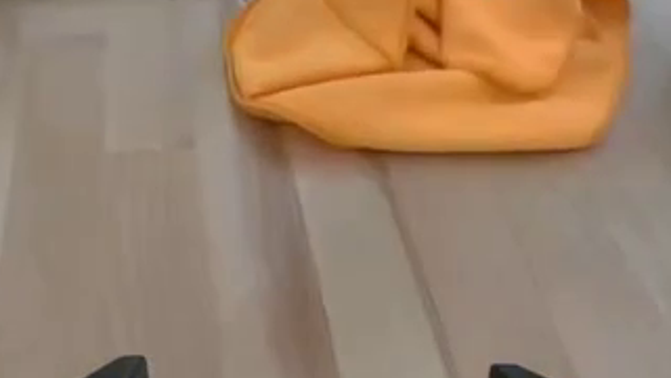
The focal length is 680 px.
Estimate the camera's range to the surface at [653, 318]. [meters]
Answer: 0.297 meters
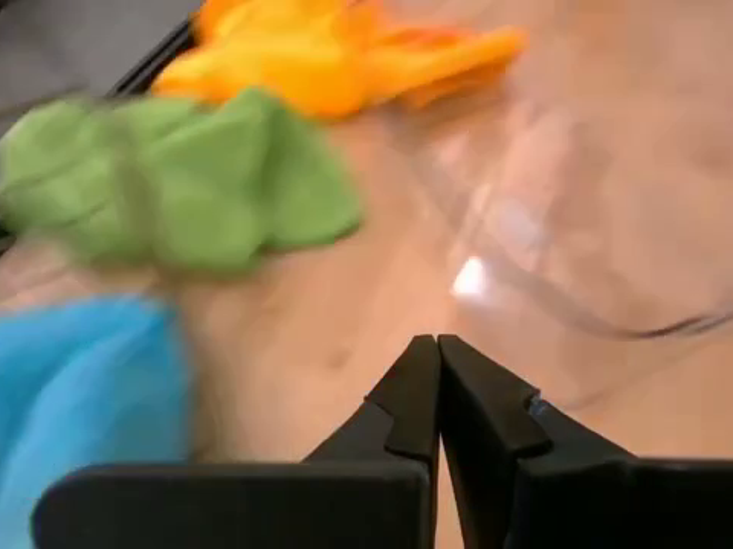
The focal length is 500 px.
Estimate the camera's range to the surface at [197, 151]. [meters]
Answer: 0.311 meters
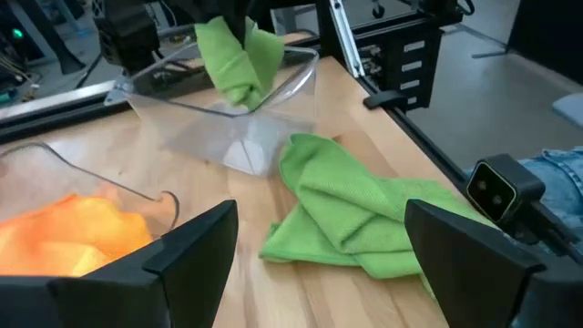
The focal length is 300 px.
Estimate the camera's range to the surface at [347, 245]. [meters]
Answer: 0.252 meters
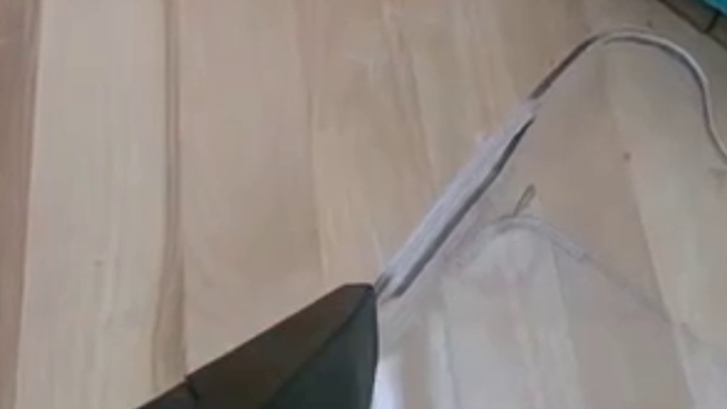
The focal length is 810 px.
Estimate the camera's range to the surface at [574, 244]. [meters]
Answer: 0.322 meters
